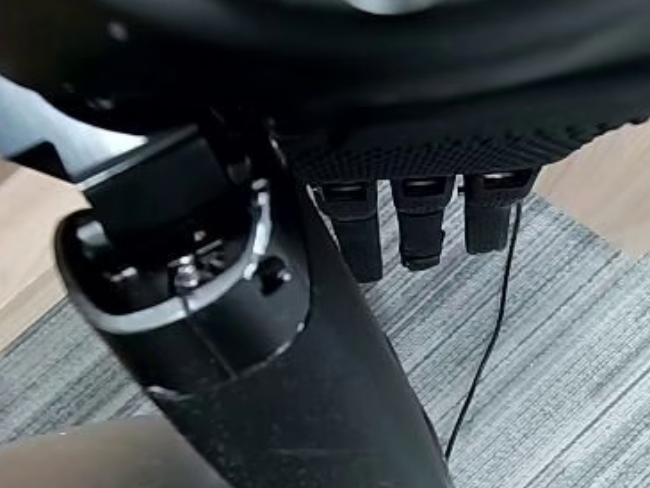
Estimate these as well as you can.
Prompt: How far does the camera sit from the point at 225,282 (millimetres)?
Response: I'd estimate 54 mm.

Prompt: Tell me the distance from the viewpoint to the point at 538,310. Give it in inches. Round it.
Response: Looks like 23 in.

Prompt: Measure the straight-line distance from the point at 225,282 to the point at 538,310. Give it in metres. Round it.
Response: Roughly 0.60 m in a straight line.

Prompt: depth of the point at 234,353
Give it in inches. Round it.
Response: Roughly 2 in.

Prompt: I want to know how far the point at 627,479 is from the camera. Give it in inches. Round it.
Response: Roughly 21 in from the viewpoint.

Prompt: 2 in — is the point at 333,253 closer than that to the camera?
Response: no

